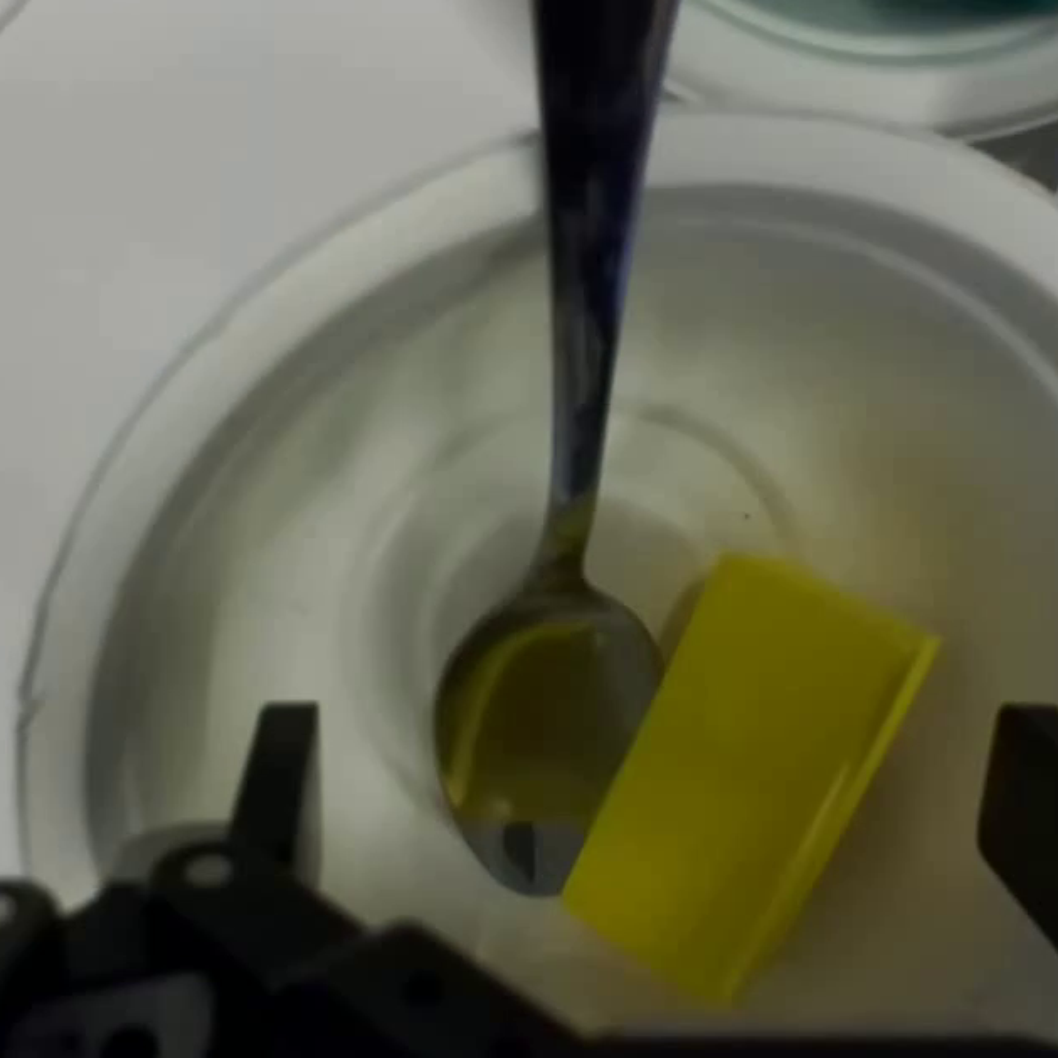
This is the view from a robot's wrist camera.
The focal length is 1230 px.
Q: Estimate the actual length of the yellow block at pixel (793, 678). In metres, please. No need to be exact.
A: 0.06
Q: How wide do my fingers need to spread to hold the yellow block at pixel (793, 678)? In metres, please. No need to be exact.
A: 0.03
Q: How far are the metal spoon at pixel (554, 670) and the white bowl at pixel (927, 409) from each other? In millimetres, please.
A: 60
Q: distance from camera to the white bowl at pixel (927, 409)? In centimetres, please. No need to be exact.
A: 16
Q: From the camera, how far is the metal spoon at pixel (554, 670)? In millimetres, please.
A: 177
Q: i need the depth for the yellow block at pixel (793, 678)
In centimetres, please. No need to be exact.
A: 17
